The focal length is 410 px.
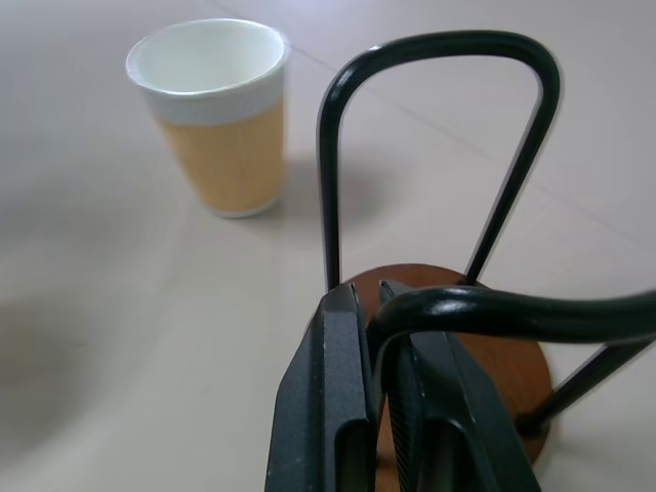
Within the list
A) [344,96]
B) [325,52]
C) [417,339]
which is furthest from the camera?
[325,52]

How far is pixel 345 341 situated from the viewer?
2.75 inches

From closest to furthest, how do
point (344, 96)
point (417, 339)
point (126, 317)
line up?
point (417, 339), point (344, 96), point (126, 317)

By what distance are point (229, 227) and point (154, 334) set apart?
7.4cm

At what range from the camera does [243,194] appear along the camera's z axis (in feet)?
0.760

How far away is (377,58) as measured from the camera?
87 mm

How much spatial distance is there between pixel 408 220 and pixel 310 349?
7.01 inches

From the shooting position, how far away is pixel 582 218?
0.241 m

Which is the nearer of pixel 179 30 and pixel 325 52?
pixel 179 30

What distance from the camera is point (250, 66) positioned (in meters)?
0.216

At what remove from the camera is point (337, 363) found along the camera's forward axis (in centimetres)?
6.6

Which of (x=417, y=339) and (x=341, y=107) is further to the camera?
(x=341, y=107)

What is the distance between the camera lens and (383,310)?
0.226 feet

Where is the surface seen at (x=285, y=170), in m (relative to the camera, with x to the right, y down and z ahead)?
(-0.024, -0.050, 0.267)

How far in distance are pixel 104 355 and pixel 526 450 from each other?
18.6 cm

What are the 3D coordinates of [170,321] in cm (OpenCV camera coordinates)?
(-7.5, 3.7, 20.0)

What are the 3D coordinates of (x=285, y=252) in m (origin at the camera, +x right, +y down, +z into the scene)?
(-0.020, 0.004, 0.227)

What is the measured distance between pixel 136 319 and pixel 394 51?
0.576ft

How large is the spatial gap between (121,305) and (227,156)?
3.69 inches

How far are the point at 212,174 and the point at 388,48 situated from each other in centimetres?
15.1

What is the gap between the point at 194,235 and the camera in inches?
9.24

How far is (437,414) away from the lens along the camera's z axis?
6.1 cm
